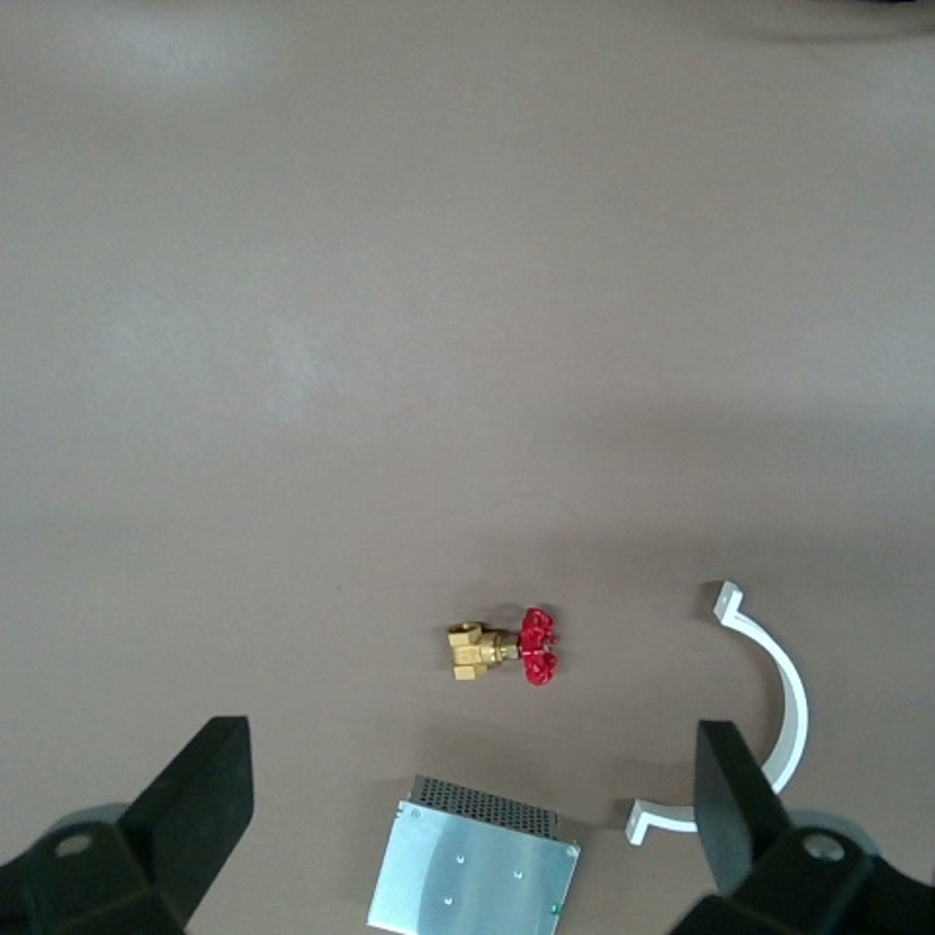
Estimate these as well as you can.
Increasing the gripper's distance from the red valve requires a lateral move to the left.
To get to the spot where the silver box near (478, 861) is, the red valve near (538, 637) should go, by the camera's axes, 4.1 cm left, 16.1 cm down and 2.1 cm forward.
